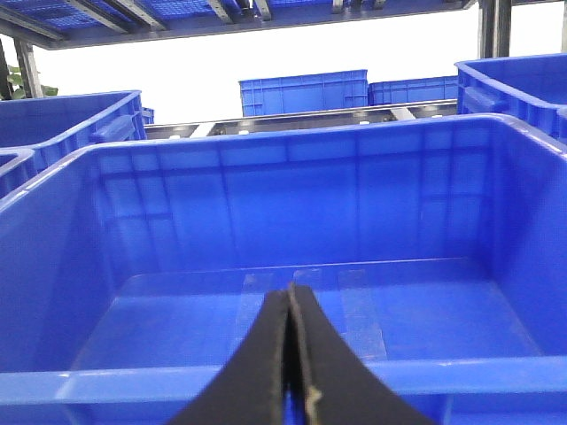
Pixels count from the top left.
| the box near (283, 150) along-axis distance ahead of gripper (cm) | 33.3 |
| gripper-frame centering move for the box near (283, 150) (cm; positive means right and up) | (-0.2, -3.5) |
